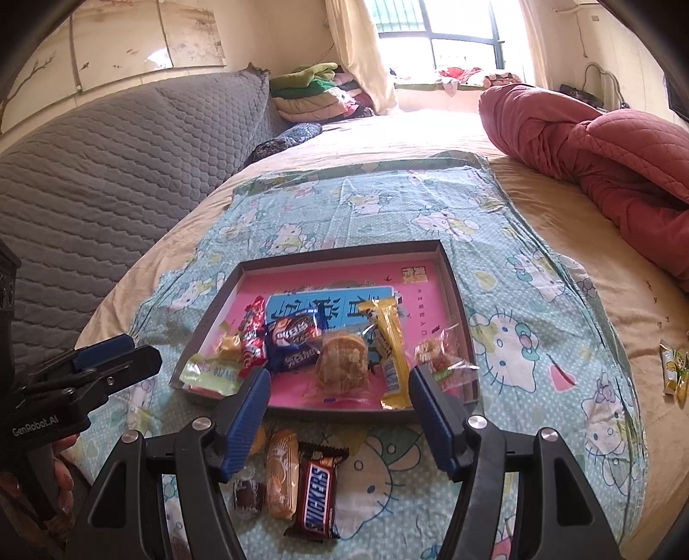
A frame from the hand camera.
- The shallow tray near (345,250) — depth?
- 0.36 m
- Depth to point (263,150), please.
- 1.08 m
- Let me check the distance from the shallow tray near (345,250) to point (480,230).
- 0.23 m
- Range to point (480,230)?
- 0.38 m
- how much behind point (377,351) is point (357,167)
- 0.40 m
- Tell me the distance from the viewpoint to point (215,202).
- 0.72 m
